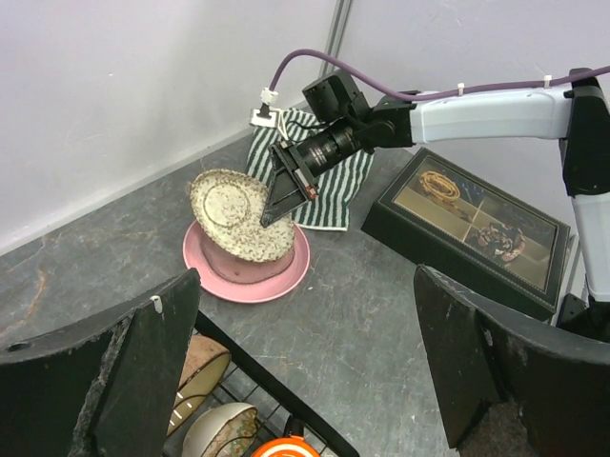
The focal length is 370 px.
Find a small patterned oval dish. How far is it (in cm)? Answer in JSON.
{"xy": [227, 197], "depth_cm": 56.0}
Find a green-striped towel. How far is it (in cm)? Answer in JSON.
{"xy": [327, 213], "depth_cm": 68.9}
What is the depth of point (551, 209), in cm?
85.8
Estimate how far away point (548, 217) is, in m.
0.748
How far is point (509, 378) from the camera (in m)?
0.078
